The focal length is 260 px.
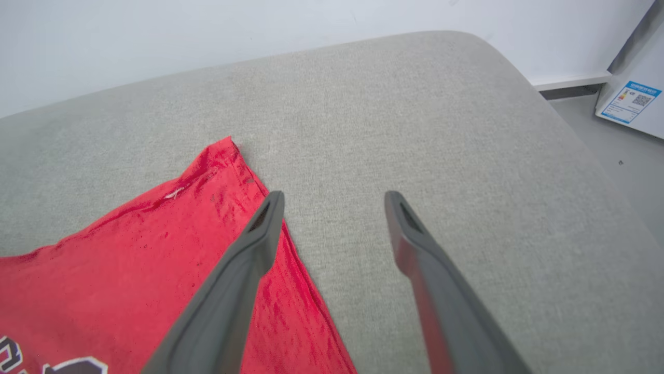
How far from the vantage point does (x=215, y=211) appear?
0.233 metres

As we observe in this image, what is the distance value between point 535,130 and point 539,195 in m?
0.086

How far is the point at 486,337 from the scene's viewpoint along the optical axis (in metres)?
0.055

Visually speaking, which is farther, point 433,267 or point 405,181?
point 405,181

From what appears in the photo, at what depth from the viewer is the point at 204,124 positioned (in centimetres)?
31.1

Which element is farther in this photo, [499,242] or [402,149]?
[402,149]

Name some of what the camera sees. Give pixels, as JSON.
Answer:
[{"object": "blue label", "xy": [630, 101]}]

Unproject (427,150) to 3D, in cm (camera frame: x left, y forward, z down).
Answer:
(-9.5, 25.1, -3.4)

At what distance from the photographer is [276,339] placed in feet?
0.575

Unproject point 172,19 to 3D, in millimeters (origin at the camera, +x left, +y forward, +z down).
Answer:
(329, 513, -343)

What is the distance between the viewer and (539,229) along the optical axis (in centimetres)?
19.4

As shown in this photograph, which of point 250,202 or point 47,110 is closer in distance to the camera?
point 250,202

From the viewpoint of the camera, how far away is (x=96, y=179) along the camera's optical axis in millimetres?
282

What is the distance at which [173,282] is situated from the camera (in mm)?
200

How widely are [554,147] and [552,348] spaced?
0.183 meters

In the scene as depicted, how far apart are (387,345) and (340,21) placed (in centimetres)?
59.2

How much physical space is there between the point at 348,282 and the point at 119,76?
746 millimetres

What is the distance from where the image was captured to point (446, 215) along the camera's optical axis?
210 mm
